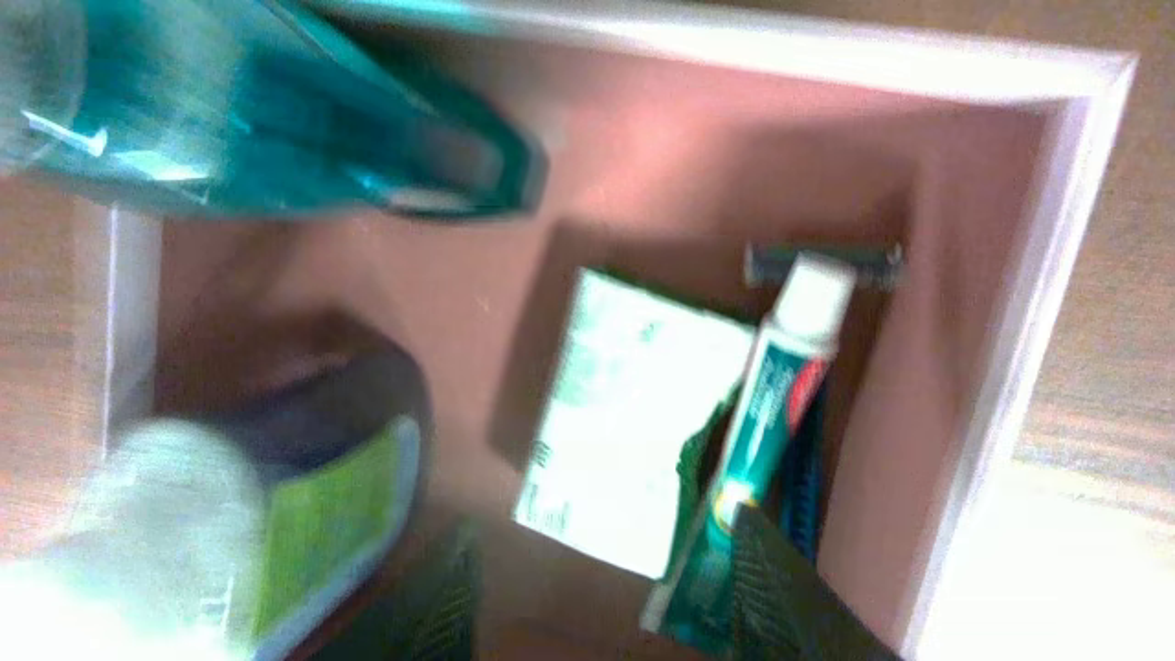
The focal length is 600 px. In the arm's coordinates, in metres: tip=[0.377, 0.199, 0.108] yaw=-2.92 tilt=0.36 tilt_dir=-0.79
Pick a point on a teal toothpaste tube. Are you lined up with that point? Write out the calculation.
Teal toothpaste tube: pixel (687, 608)
Spot straight below the gripper: (637, 413)
Offset right in the picture ≈ 0.016 m
Offset up in the picture ≈ -0.065 m
Picture right, in the arm's axes = (cos(yaw), sin(yaw)) = (cos(-2.92), sin(-2.92)) = (-0.976, -0.220)
Picture up, in the arm's axes = (-sin(yaw), cos(yaw)) = (0.220, -0.976)
Move = offset right × picture right + offset up × picture up = 0.016 × (-0.976, -0.220) + (-0.065) × (0.220, -0.976) = (-0.030, 0.060) m
New position = tip + move = (0.377, 0.199) + (-0.030, 0.060) = (0.347, 0.259) m
Distance to move = √((-0.030)² + 0.060²) = 0.067 m
Lined up (within 0.02 m)? 0.067 ≥ 0.02, so no
